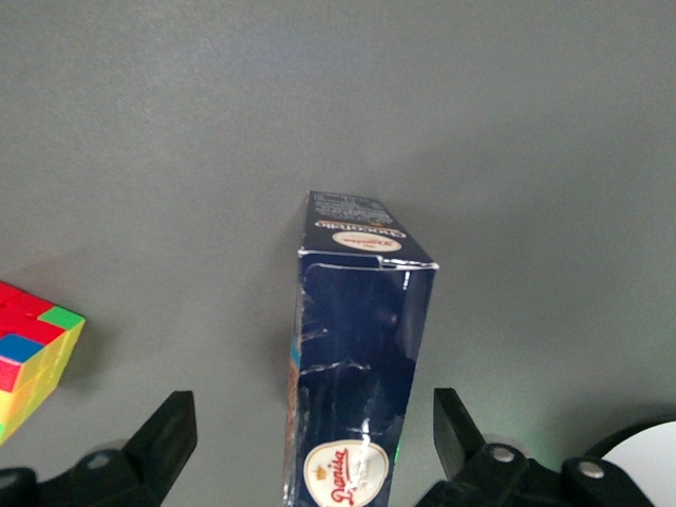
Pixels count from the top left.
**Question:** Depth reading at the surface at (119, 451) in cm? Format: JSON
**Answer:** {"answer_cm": 11.0}

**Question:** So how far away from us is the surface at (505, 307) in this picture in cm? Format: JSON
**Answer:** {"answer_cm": 28.6}

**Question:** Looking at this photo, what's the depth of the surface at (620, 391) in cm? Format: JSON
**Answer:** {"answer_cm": 30.7}

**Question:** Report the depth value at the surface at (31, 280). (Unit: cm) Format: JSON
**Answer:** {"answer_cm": 25.2}

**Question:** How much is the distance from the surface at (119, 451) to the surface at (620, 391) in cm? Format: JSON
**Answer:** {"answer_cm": 33.9}

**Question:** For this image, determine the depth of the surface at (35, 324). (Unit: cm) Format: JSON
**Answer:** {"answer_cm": 23.2}

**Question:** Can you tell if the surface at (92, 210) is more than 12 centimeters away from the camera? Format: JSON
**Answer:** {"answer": true}

